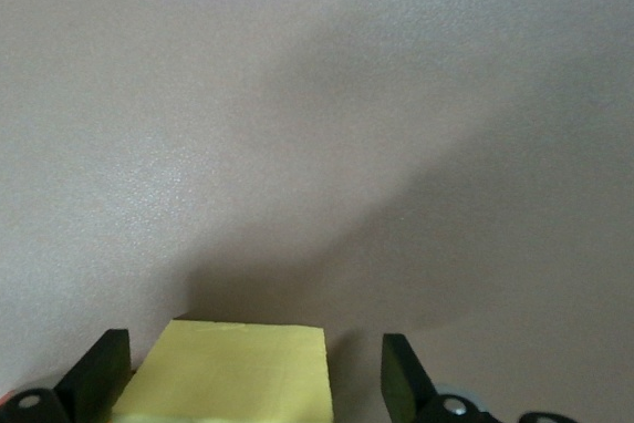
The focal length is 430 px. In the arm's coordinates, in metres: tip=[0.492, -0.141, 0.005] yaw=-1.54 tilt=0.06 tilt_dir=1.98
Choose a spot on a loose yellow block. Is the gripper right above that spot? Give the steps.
Loose yellow block: pixel (226, 388)
Where the gripper would land: (256, 355)
Gap right in the picture ~ -0.005 m
Gap up in the picture ~ 0.005 m, after correcting for the viewing angle (in raw pixels, the point is below the landing spot)
Picture right, in the arm's axes = (cos(yaw), sin(yaw)) = (cos(-1.54), sin(-1.54)) = (0.031, -1.000)
Picture up, in the arm's axes = (-sin(yaw), cos(yaw)) = (1.000, 0.031)
Move = gap right * picture right + gap up * picture up = -0.005 * (0.031, -1.000) + 0.005 * (1.000, 0.031) = (0.005, 0.005) m
Goal = tip + move = (0.492, -0.141) + (0.005, 0.005) = (0.497, -0.136) m
Length of the move = sqrt(0.005**2 + 0.005**2) = 0.007 m
Lined up (within 0.02 m)? 0.007 < 0.02, so yes
